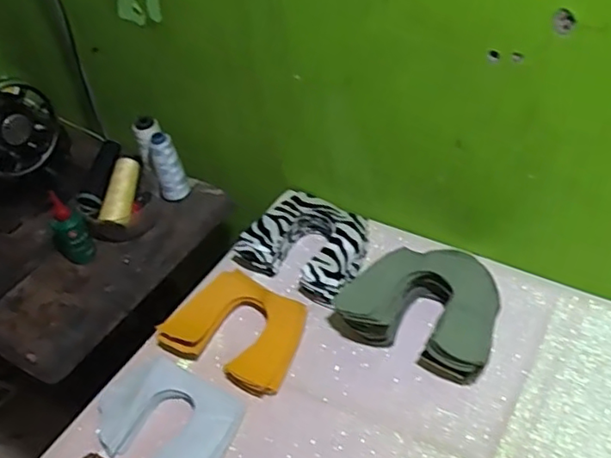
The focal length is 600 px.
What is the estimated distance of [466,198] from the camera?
2.518 feet

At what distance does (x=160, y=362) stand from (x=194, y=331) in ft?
0.181

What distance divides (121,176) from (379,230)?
397mm

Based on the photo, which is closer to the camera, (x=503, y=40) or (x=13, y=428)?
(x=503, y=40)

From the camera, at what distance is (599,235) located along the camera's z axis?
69.0 centimetres

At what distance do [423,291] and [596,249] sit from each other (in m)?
0.207

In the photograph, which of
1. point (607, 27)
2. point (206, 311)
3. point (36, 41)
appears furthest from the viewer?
point (36, 41)

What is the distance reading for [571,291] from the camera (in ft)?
2.460

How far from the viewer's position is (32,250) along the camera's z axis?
2.949 feet

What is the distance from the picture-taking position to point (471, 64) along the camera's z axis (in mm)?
641

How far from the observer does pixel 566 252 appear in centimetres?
73.5

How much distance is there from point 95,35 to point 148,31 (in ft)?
0.401

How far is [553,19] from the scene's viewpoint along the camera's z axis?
0.562 m

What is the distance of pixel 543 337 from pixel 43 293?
669 millimetres

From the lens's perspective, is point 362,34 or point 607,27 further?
point 362,34

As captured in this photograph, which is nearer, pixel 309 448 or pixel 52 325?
pixel 309 448

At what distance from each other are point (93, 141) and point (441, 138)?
0.634 m

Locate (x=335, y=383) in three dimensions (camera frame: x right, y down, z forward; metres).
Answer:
(0.035, 0.180, 0.700)

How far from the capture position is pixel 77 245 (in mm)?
860

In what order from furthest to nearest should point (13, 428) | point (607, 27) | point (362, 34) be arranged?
1. point (13, 428)
2. point (362, 34)
3. point (607, 27)

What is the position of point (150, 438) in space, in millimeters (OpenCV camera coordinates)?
(-174, 234, 673)

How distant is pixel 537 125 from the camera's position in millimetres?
639

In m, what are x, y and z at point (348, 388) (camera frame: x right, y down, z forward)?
(0.049, 0.184, 0.693)
